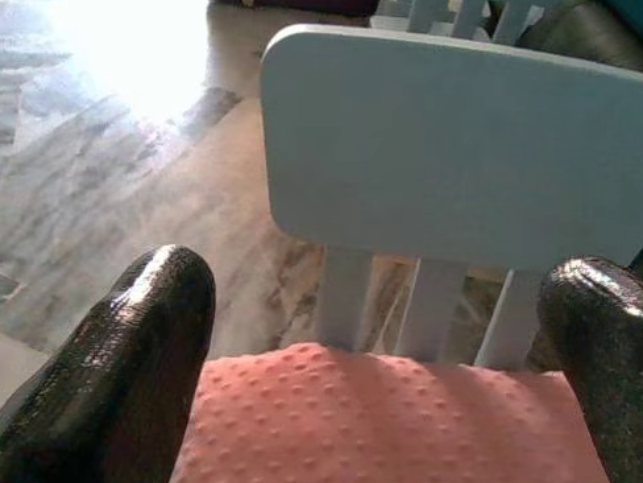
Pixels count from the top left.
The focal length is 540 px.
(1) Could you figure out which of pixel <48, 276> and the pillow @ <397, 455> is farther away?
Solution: Pixel <48, 276>.
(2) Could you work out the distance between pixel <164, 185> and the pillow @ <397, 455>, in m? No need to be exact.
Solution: 0.95 meters.
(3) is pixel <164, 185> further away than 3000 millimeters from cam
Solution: No.
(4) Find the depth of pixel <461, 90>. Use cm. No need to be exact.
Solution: 41 centimeters.
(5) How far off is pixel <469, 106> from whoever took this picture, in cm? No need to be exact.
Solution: 42 centimeters.
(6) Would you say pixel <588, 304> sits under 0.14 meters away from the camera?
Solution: Yes.
